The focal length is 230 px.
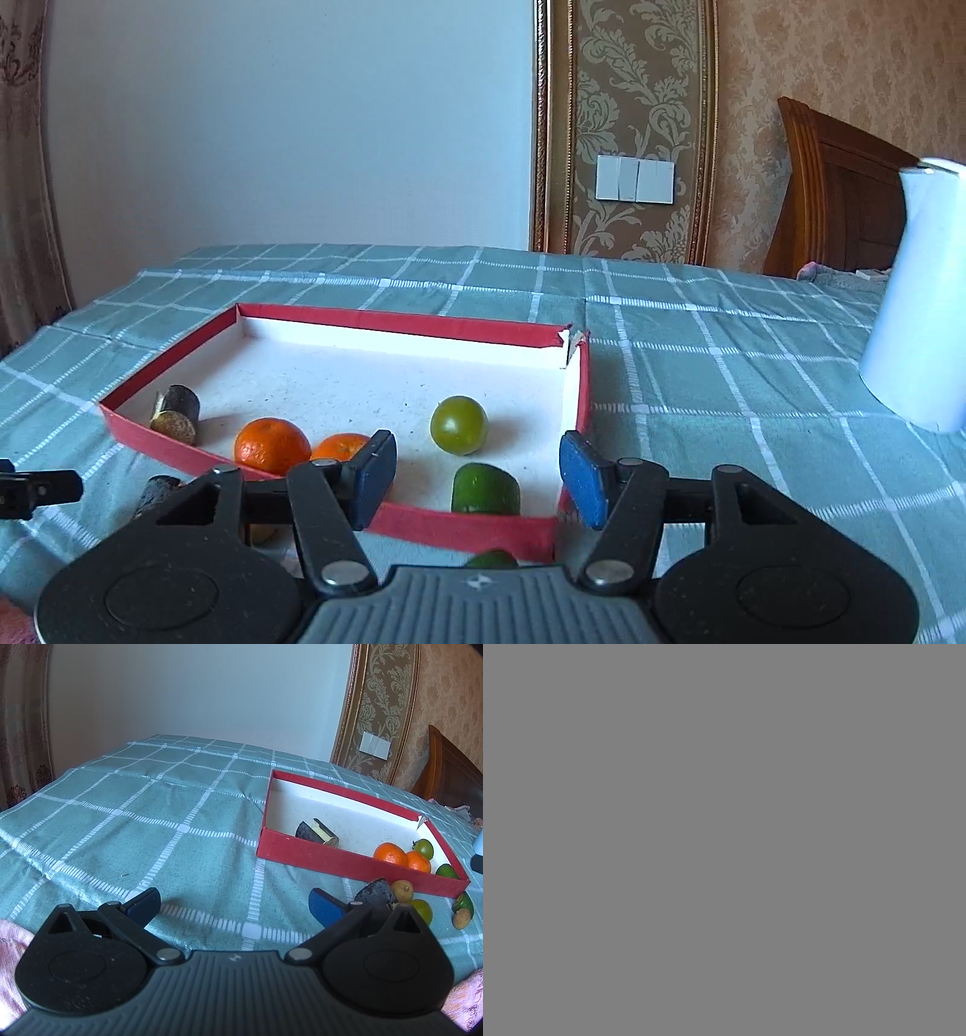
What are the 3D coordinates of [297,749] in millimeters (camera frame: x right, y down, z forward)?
(255, -346, 842)

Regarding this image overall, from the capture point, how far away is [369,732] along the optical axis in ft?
2.471

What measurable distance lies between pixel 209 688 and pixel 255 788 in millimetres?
591

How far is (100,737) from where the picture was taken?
29.58 inches

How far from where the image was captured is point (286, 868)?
8.32 inches

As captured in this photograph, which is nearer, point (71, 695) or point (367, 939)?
point (367, 939)

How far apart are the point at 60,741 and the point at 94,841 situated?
0.907 meters

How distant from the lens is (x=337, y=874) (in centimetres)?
20.7

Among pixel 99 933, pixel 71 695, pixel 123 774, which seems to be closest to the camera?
pixel 99 933

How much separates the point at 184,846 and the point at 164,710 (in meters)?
0.742

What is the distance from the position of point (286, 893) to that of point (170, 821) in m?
0.147

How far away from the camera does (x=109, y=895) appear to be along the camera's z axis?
14.9 centimetres

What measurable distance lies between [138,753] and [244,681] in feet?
1.705

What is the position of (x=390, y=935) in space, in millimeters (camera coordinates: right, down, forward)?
(55, 36, 59)

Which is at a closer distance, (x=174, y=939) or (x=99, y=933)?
(x=99, y=933)

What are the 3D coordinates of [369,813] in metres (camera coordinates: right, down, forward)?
(0.238, -0.036, 0.344)

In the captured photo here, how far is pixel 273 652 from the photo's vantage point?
0.622 m

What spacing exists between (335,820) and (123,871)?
0.918 ft

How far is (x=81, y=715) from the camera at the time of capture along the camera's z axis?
0.672m

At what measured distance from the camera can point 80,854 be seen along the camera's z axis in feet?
0.586

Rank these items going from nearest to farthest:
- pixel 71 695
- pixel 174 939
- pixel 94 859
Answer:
1. pixel 174 939
2. pixel 94 859
3. pixel 71 695

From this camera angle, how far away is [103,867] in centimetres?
17.4
